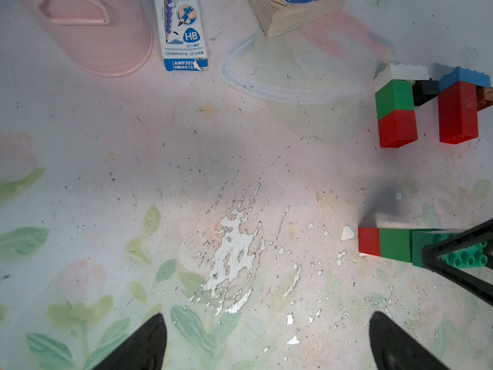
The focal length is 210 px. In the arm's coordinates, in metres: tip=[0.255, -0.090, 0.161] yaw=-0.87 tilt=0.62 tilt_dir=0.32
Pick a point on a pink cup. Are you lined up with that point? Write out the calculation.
Pink cup: at (102, 34)
Where the gripper would land if it went straight down: (234, 257)
Offset right in the picture ≈ -0.121 m
Offset up in the picture ≈ 0.191 m
Picture right, in the arm's axes = (cos(yaw), sin(yaw)) = (cos(-0.87), sin(-0.87)) = (0.645, -0.764)
Picture up, in the arm's axes = (-sin(yaw), cos(yaw)) = (0.764, 0.645)
Move = offset right × picture right + offset up × picture up = -0.121 × (0.645, -0.764) + 0.191 × (0.764, 0.645) = (0.068, 0.216) m
Goal = tip + move = (0.255, -0.090) + (0.068, 0.216) = (0.323, 0.126) m
Length of the move = √(0.068² + 0.216²) = 0.226 m
Lined up (within 0.02 m)? 0.226 ≥ 0.02, so no
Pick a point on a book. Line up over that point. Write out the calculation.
Book: at (279, 16)
Where the gripper would land if it went straight down: (234, 257)
Offset right in the picture ≈ 0.044 m
Offset up in the picture ≈ 0.265 m
Picture right, in the arm's axes = (cos(yaw), sin(yaw)) = (cos(-0.87), sin(-0.87)) = (0.645, -0.764)
Picture up, in the arm's axes = (-sin(yaw), cos(yaw)) = (0.764, 0.645)
Move = offset right × picture right + offset up × picture up = 0.044 × (0.645, -0.764) + 0.265 × (0.764, 0.645) = (0.231, 0.137) m
Goal = tip + move = (0.255, -0.090) + (0.231, 0.137) = (0.486, 0.047) m
Length of the move = √(0.231² + 0.137²) = 0.269 m
Lined up already (within 0.02 m)? 0.269 ≥ 0.02, so no
